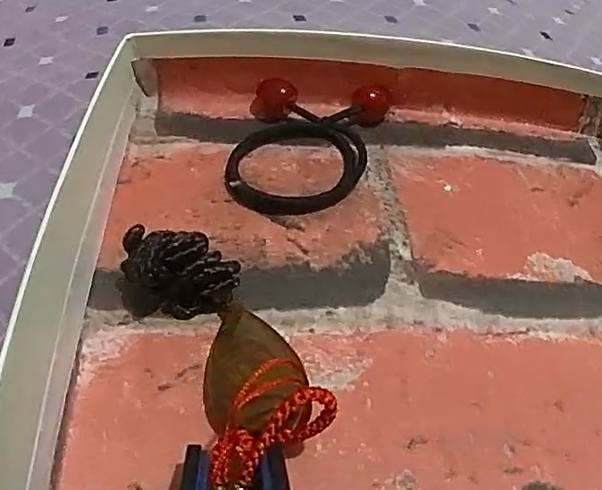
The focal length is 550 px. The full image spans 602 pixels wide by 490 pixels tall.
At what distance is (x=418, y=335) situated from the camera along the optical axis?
0.155m

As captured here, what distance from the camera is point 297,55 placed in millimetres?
212

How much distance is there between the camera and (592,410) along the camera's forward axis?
14.2 centimetres

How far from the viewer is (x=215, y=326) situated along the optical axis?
15.1 centimetres

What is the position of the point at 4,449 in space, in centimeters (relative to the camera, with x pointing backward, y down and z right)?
(-9.6, 4.1, -6.1)

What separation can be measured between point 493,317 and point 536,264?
3.2 centimetres

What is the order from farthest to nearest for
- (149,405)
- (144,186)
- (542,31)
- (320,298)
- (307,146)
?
(542,31) > (307,146) > (144,186) > (320,298) > (149,405)

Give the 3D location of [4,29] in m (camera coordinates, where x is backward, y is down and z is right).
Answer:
(-0.278, -0.135, -0.170)

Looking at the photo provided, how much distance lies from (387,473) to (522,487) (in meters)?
0.038

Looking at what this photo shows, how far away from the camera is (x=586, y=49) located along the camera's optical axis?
0.308 meters

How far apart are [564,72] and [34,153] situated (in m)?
0.225

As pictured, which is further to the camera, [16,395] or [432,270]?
[432,270]

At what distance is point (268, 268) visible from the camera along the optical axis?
0.547 feet

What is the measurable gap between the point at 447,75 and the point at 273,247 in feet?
0.366

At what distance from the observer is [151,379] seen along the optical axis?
0.139 meters

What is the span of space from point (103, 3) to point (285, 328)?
0.831ft

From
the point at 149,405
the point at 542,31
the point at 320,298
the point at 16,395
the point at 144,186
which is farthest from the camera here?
the point at 542,31

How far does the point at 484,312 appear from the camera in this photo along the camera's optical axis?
0.163 m

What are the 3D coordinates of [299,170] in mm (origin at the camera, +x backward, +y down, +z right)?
(-198, -27, 0)

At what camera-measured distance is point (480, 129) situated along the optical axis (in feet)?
0.745

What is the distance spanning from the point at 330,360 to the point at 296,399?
2.3 centimetres

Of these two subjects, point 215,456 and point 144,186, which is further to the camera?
point 144,186

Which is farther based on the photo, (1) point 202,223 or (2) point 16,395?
(1) point 202,223
